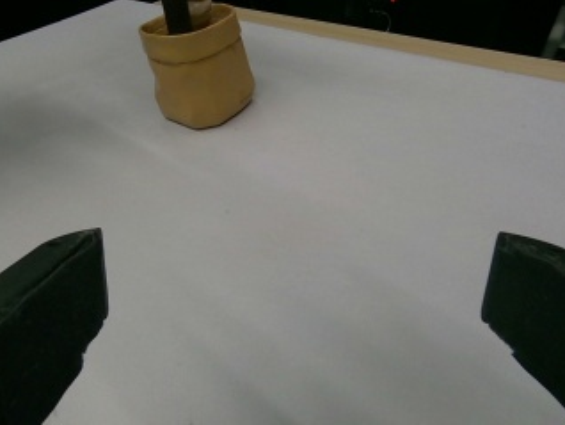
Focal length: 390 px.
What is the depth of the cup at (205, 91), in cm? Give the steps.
Real size ≈ 7.1 cm
Edge pixels: (191, 33), (213, 124)
Size in the image = √((213 − 191)² + (124 − 33)²) = 94 px
Distance from the camera = focal length × real size ÷ size in the image = 390 × 7.1 ÷ 94 = 29.5 cm
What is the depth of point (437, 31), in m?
1.434
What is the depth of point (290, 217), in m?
0.235
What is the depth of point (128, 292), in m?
0.209
